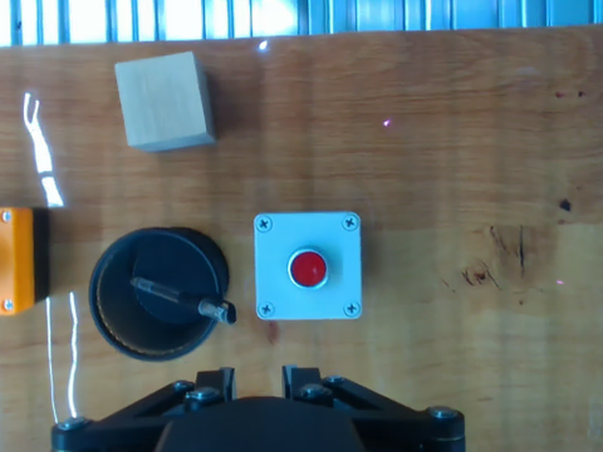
[request] Quick one: the point at x=55, y=175 or the point at x=320, y=217, which is farther out from the camera?
Options: the point at x=55, y=175 | the point at x=320, y=217
[reply] the point at x=55, y=175
[request] Quick one: the point at x=508, y=402 or the point at x=181, y=70, which is farther out from the camera?
Options: the point at x=181, y=70 | the point at x=508, y=402
[reply] the point at x=508, y=402
[request] Quick one: the point at x=191, y=93 or the point at x=344, y=128, which is farther out from the camera?
Options: the point at x=344, y=128 | the point at x=191, y=93
[reply] the point at x=344, y=128
[request] Estimate the distance between the camera and the point at x=57, y=260.
Options: 214cm | 100cm | 46cm | 461cm
[reply] 46cm
